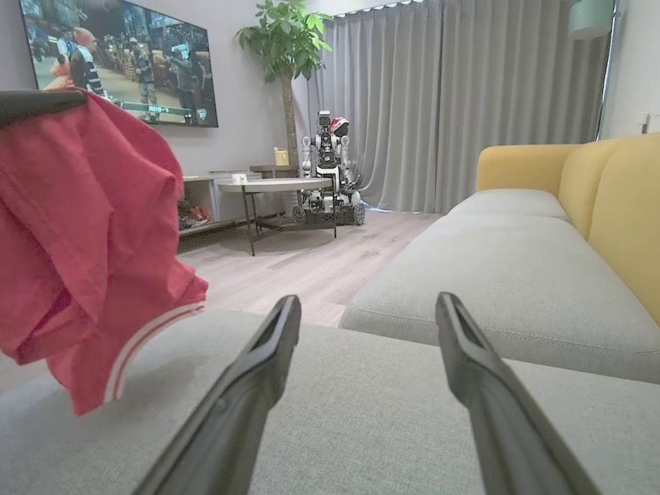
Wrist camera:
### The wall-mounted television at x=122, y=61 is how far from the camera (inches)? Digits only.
78.2

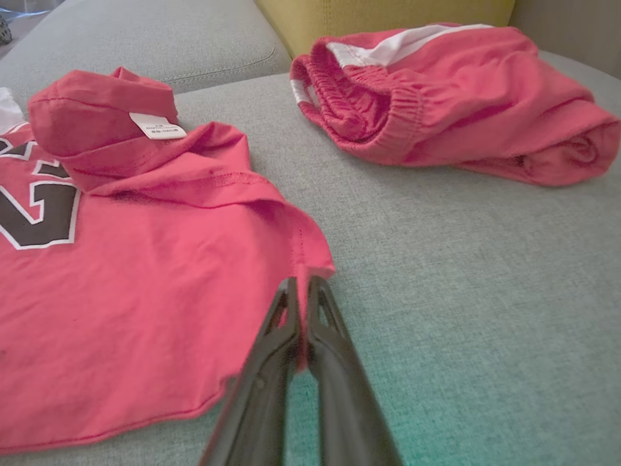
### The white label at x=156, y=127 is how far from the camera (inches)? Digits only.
7.5

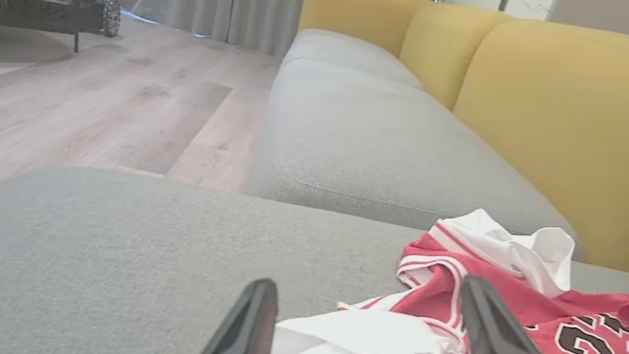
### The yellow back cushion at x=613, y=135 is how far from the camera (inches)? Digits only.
30.8

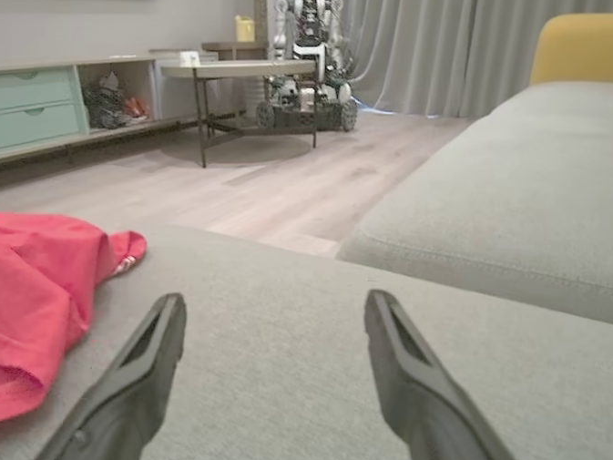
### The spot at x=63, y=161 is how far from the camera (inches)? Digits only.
87.2

